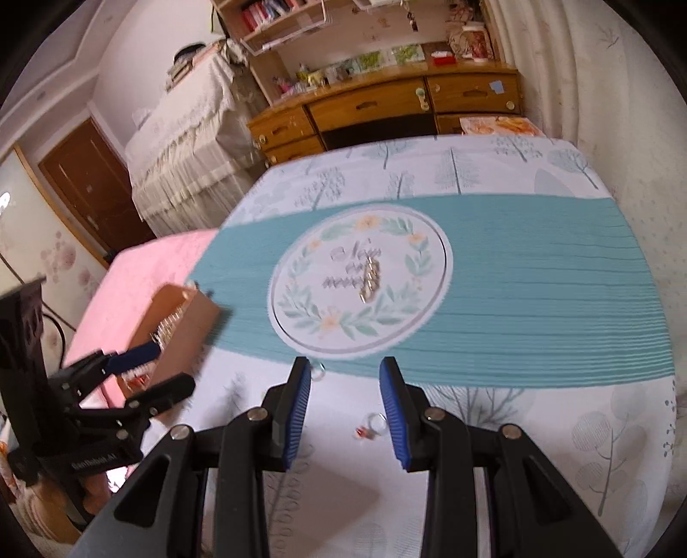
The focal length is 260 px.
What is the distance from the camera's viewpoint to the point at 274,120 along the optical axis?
0.962 meters

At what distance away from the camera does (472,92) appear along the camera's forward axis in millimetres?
623

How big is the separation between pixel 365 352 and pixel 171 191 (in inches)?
73.12

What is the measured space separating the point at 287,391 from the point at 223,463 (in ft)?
0.136

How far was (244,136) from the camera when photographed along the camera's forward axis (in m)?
1.111

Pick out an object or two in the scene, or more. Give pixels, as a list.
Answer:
- red-stone ring (370, 425)

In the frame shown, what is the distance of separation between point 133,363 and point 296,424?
0.623ft

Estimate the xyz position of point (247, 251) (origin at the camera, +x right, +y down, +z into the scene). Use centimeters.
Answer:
(-14.7, -6.6, 37.4)

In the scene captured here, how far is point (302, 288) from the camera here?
282 millimetres

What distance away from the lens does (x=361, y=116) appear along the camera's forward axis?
0.860 metres

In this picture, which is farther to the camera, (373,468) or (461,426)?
(373,468)

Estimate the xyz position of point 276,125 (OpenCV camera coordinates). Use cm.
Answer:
(-31.0, -77.0, 98.3)

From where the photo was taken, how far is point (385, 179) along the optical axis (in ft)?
1.167

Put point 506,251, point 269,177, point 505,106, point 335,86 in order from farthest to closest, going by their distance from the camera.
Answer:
point 335,86 > point 505,106 > point 269,177 > point 506,251

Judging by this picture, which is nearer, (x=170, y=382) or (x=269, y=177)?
(x=170, y=382)

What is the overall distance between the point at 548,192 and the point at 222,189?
1496 mm

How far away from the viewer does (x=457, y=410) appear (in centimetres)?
15.7

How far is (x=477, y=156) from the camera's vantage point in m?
0.321
